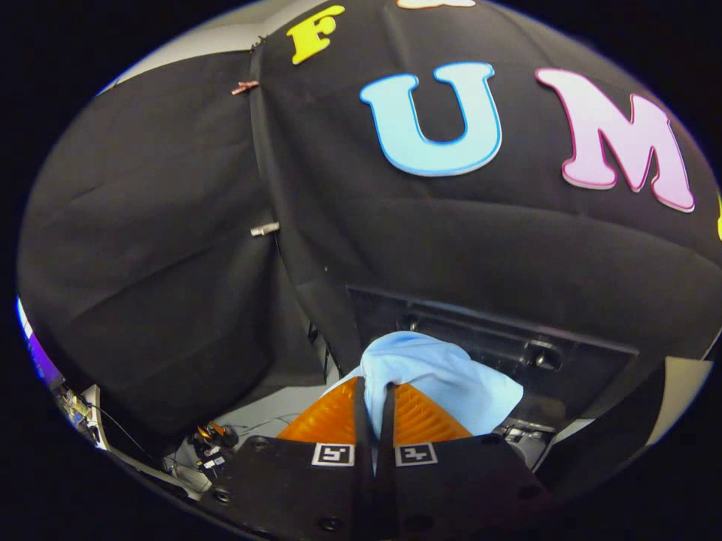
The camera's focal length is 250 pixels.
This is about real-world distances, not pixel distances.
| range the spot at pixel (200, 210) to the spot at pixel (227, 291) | 37.7 cm |
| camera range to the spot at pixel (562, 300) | 41.6 cm |
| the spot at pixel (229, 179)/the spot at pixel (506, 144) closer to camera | The spot at pixel (506, 144) |
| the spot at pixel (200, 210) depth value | 73.0 cm |
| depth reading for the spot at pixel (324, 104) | 56.5 cm |
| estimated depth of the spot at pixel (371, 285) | 83.1 cm |
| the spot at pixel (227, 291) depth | 87.9 cm |
